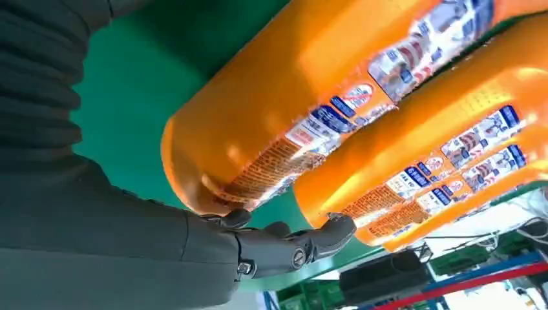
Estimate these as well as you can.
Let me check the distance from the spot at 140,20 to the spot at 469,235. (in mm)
About 965 mm
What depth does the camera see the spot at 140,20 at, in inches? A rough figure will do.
About 5 in
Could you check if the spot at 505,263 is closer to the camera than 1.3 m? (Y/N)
N
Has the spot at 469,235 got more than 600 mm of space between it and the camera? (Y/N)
Y
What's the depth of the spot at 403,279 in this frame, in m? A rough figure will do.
About 0.97 m
